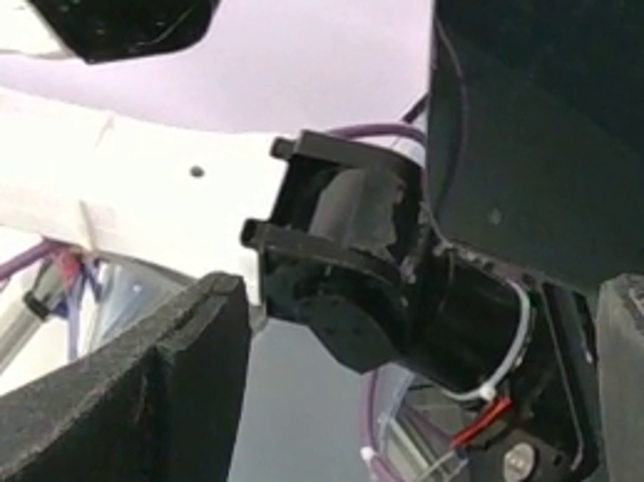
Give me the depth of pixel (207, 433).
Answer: About 12.8cm
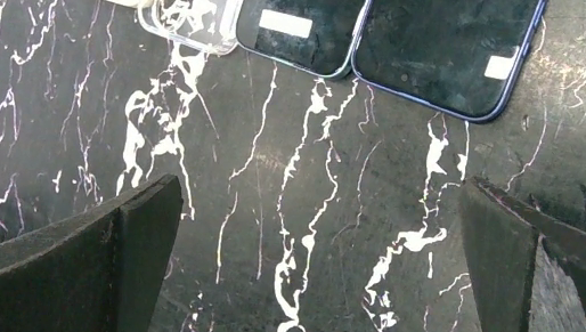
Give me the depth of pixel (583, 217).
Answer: About 17.9cm
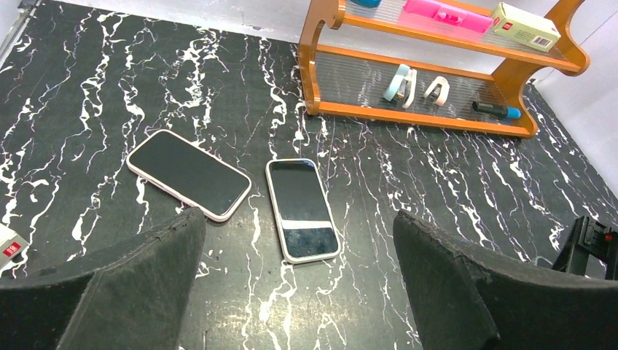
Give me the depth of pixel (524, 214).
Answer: About 54.9cm
